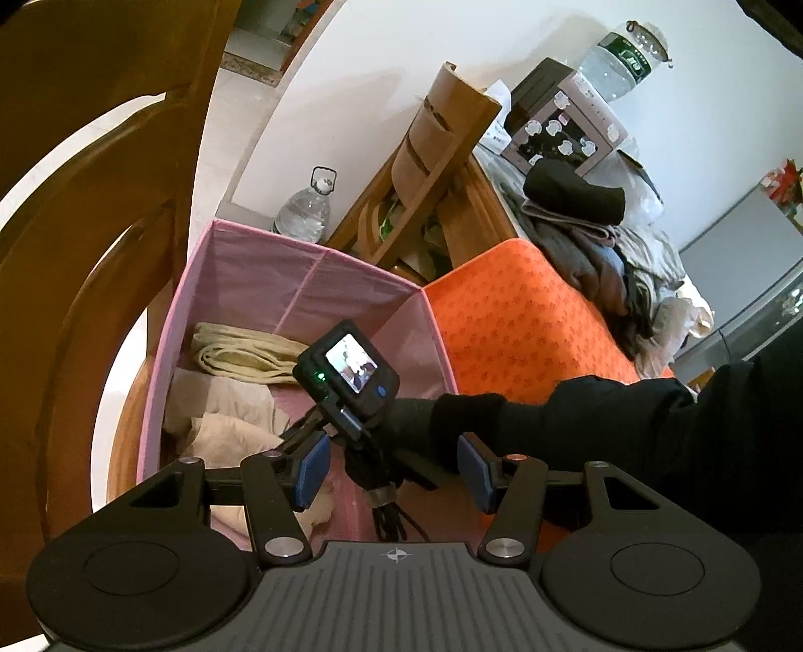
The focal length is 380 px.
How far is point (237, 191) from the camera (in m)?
1.075
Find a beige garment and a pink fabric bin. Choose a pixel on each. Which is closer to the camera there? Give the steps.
Beige garment: at (249, 356), depth ≈ 46.2 cm
Pink fabric bin: at (246, 277), depth ≈ 38.4 cm
Depths: 38.4 < 46.2
Answer: pink fabric bin
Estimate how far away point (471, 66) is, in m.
0.825
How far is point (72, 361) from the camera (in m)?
0.191
